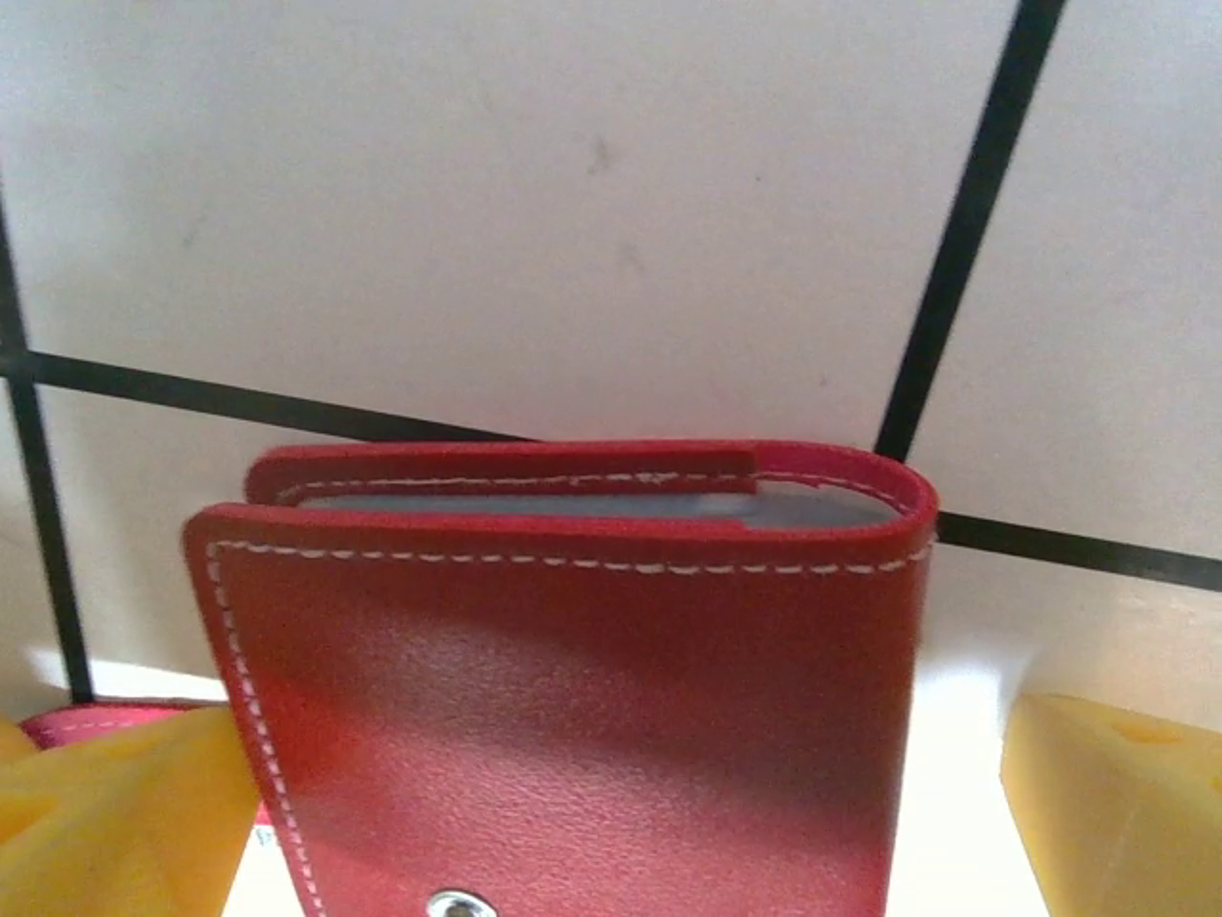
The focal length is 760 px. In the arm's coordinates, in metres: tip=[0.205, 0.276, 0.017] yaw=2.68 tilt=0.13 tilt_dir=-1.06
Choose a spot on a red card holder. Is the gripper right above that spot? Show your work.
Red card holder: at (520, 705)
Spot straight below the gripper: (627, 745)
Error right in the image ≈ -0.009 m
Error up in the image ≈ 0.016 m
Image right, in the arm's axes = (cos(yaw), sin(yaw)) = (cos(2.68), sin(2.68)) = (-0.895, 0.445)
Image up, in the arm's axes = (-sin(yaw), cos(yaw)) = (-0.445, -0.895)
Move = error right × image right + error up × image up = -0.009 × (-0.895, 0.445) + 0.016 × (-0.445, -0.895) = (0.001, -0.018) m
Target = tip + move = (0.205, 0.276) + (0.001, -0.018) = (0.206, 0.258) m
Length of the move = √(0.001² + (-0.018)²) = 0.018 m
Lined up (within 0.02 m)? 0.018 < 0.02, so yes
